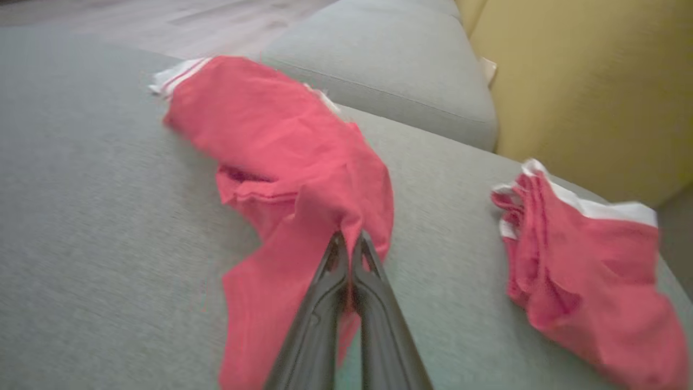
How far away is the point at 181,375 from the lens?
5.36 inches

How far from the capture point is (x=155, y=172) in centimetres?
21.0

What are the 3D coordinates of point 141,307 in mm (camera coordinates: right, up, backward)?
(-118, -53, -150)

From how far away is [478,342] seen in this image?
17.6 centimetres

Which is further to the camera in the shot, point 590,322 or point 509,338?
point 509,338

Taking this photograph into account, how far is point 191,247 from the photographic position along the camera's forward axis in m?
0.177

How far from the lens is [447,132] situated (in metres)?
0.541

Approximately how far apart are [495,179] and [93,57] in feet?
1.763

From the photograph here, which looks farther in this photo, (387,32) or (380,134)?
(387,32)

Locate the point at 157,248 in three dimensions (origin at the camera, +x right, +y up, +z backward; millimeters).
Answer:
(-124, -21, -172)

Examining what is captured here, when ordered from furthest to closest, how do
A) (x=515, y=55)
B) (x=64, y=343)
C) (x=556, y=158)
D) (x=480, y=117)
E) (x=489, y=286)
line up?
1. (x=515, y=55)
2. (x=480, y=117)
3. (x=556, y=158)
4. (x=489, y=286)
5. (x=64, y=343)

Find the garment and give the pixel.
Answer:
(270, 125)

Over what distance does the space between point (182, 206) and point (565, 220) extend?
28.5 centimetres

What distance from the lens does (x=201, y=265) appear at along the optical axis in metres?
0.171

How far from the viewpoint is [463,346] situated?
172 millimetres

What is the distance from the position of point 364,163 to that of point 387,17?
0.903m

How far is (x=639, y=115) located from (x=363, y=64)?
1.560ft

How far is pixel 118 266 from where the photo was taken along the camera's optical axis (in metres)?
0.161
